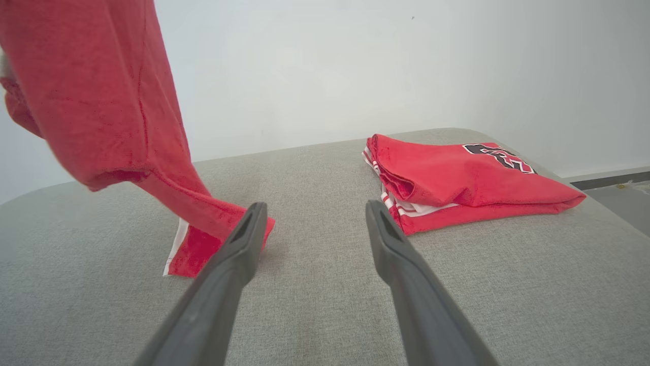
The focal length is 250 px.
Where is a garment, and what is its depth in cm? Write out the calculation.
Pixel: (452, 184)
Opposite edges: (381, 183), (583, 198)
Size in the image = sqrt((583 - 381)^2 + (198 - 183)^2) = 203 px
Real size ≈ 21.8 cm
Distance = focal length * real size / size in the image = 250 * 21.8 / 203 = 26.8 cm
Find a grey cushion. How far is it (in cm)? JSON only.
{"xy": [545, 275], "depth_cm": 21.1}
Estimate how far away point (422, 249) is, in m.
0.24
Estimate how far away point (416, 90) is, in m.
0.61
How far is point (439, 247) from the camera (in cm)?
24.2
